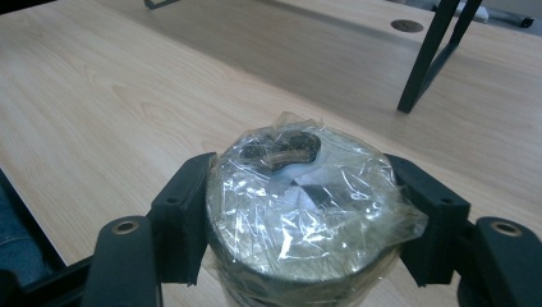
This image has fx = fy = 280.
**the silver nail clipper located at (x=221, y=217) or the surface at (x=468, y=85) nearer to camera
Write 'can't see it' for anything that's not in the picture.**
can't see it

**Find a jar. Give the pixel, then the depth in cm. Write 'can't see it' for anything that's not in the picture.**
(x=301, y=197), 8 cm

